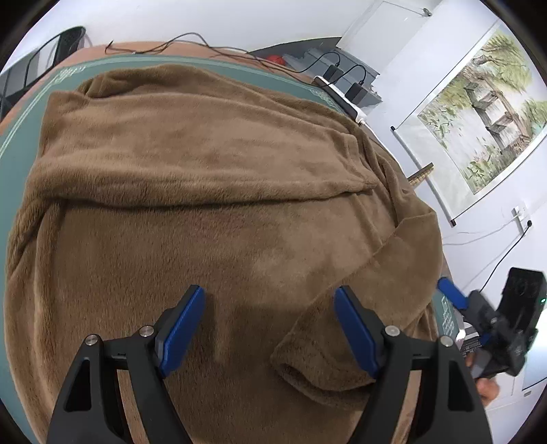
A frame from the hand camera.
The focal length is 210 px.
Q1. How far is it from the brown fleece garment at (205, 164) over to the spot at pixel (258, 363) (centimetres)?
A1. That's roughly 16.3 cm.

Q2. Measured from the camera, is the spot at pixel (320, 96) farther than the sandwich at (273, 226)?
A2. I can't spot any sandwich.

